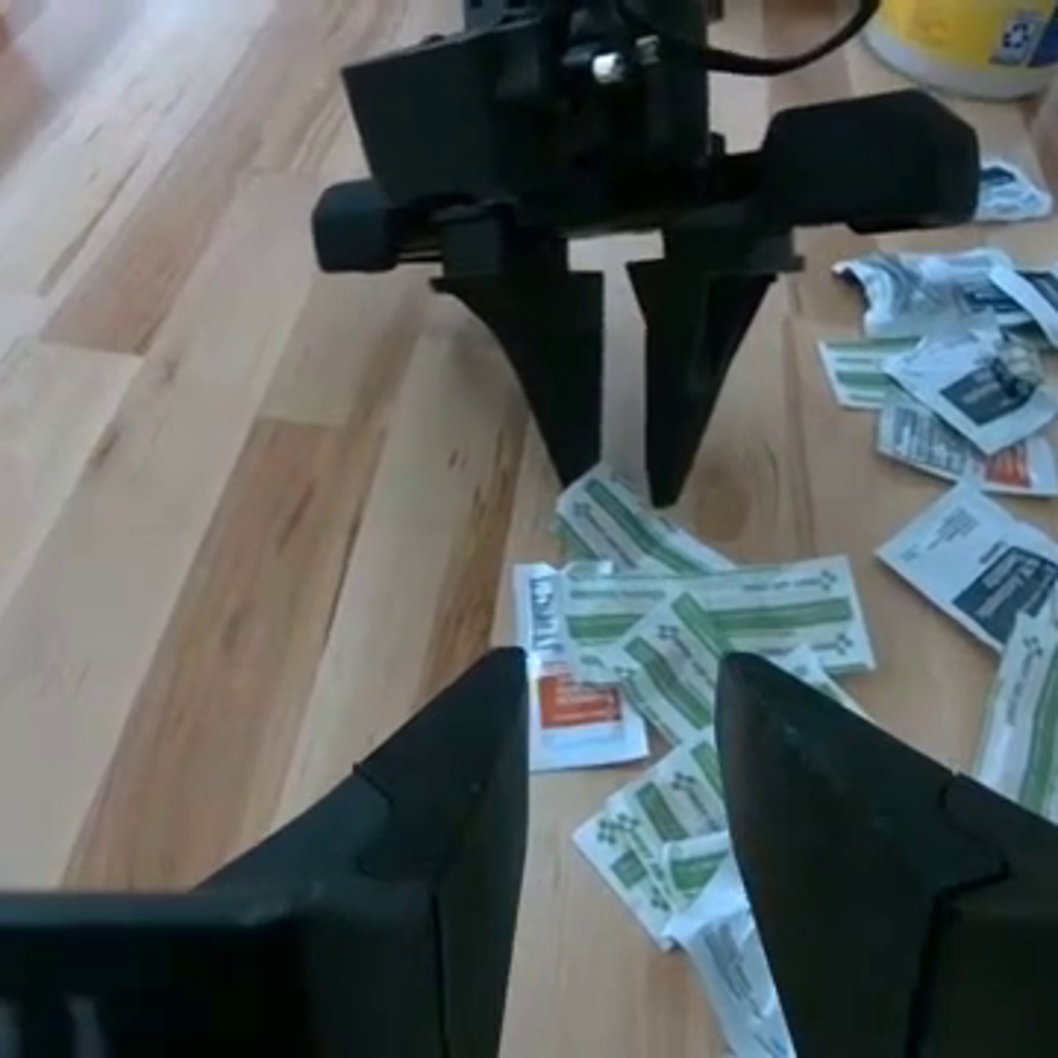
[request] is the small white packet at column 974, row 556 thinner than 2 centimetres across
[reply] no
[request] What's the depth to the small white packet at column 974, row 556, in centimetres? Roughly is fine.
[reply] About 30 centimetres from the camera.
